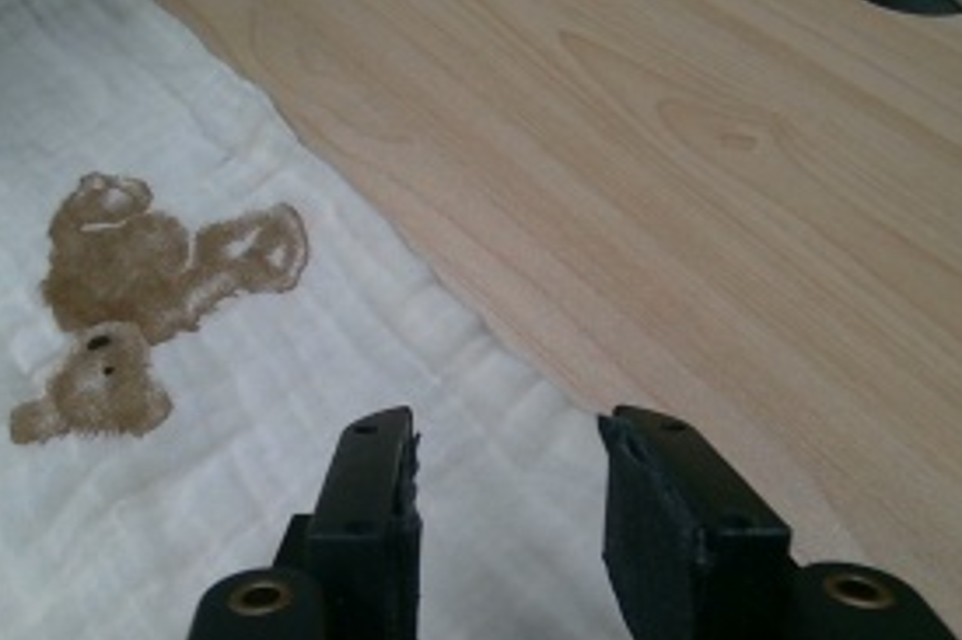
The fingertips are 3.7 centimeters off the table.
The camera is 13.8 centimeters above the table.
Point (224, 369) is 0.0 centimeters above the table.
